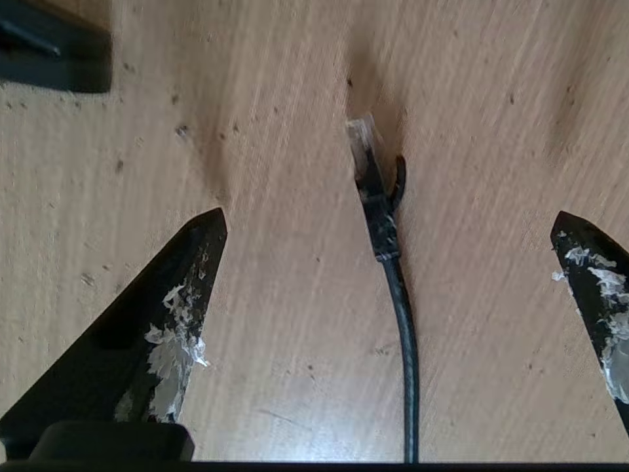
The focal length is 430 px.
[request] Can you tell if the spot at pixel (26, 120) is more than 3 inches away from the camera? Reply YES or NO.
[reply] YES
[request] Find the distance between the spot at pixel (54, 25) and the spot at pixel (371, 427).
[reply] Somewhere around 6.9 inches.
[request] Find the distance between the spot at pixel (54, 25) and the camera.
[reply] 4.9 inches, roughly.
